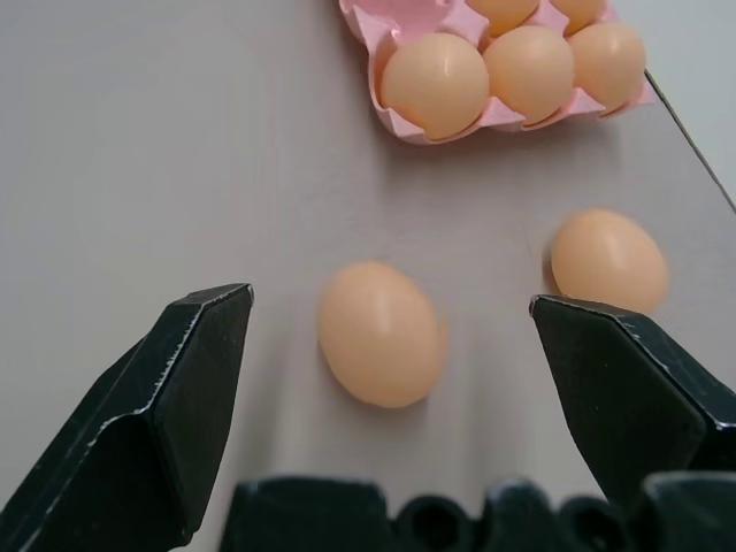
**Question:** Along the viewing direction, how far away is the loose eggs at column 382, row 334?
**Answer:** 12.6 cm

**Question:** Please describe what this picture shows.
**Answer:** The picture shows a view from a gripper whose dark, worn jaws are open on either side of a light brown egg on a pale grey surface, with further eggs nearby and in a pink carton.

**Question:** The point at column 641, row 56 and the point at column 161, row 530: which of them is farther from the lens?
**Answer:** the point at column 641, row 56

**Question:** does the point at column 602, row 43 sit closer to the lens than the point at column 466, row 71 does
**Answer:** no

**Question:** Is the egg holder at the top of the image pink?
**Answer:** Yes, the egg holder at the top of the image is pink.

**Question:** Please determine how far apart the point at column 602, row 43 and the loose eggs at column 382, row 334 are.
**Answer:** 16.7 cm

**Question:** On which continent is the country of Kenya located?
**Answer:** Kenya is located on the continent of Africa.

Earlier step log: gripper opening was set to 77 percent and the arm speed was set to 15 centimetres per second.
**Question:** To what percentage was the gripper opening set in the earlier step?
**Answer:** The gripper opening was set to 77 percent.

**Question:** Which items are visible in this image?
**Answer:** The image shows several eggs, a pink egg carton, a pale grey surface and the dark jaws of a gripper.

